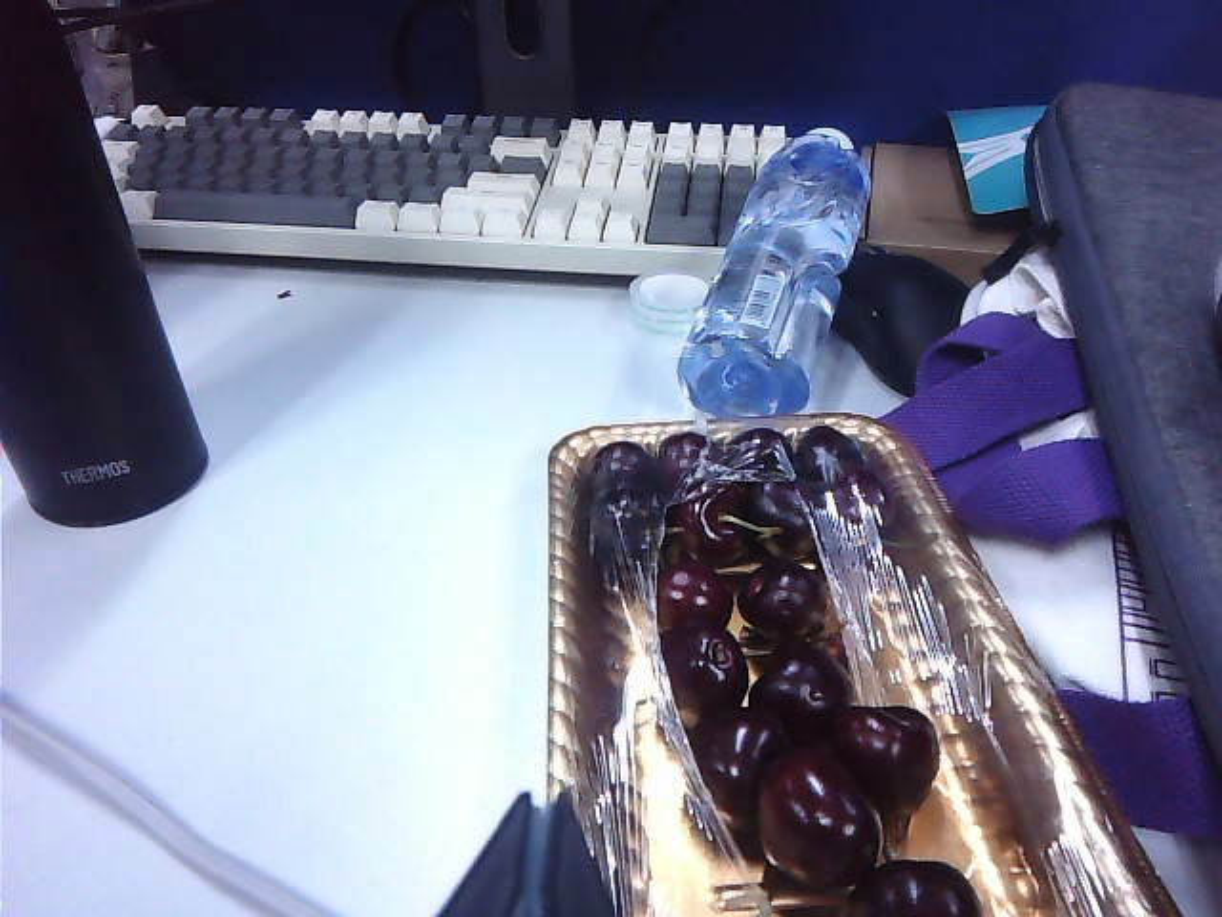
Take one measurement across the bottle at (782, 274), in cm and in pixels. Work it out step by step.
Actual size ≈ 5.2 cm
Endpoints: (724, 257), (839, 292)
Size in pixels = √((839 - 724)² + (292 - 257)²) = 120 px
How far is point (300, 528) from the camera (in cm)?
33.0
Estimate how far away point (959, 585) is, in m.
0.27
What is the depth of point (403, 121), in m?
0.56
